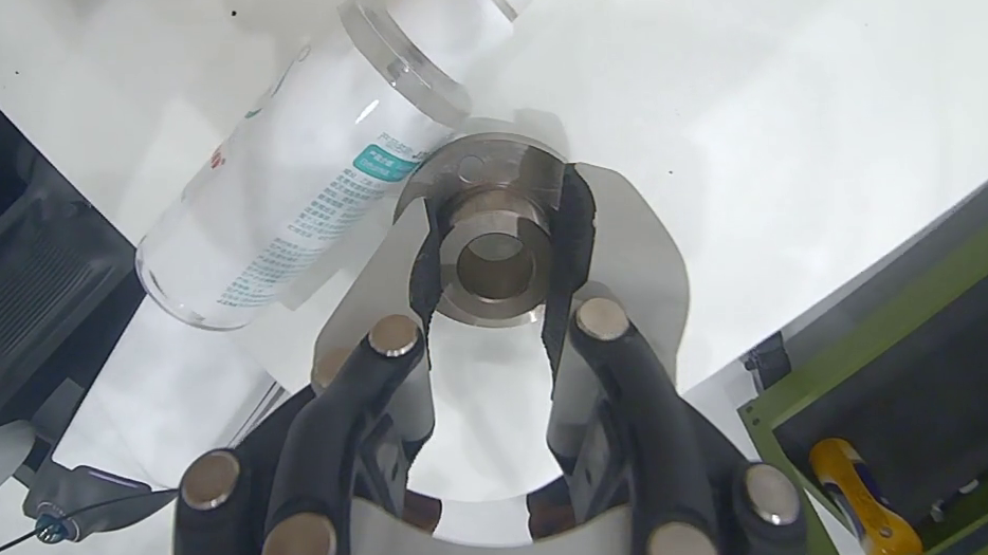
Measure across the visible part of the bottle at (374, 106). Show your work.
Real size ≈ 3.8 cm
Endpoints: (309, 48), (427, 155)
Size in the image = sqrt((427 - 309)^2 + (155 - 48)^2) = 159 px
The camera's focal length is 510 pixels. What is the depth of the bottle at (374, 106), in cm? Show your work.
Depth = focal length * real size / size in the image = 510 * 3.8 / 159 = 12.2 cm
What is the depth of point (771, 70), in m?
0.131
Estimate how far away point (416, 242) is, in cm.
10.9
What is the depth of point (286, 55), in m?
0.148
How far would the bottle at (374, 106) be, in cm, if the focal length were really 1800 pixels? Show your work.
Depth = focal length * real size / size in the image = 1800 * 3.8 / 159 = 43.0 cm
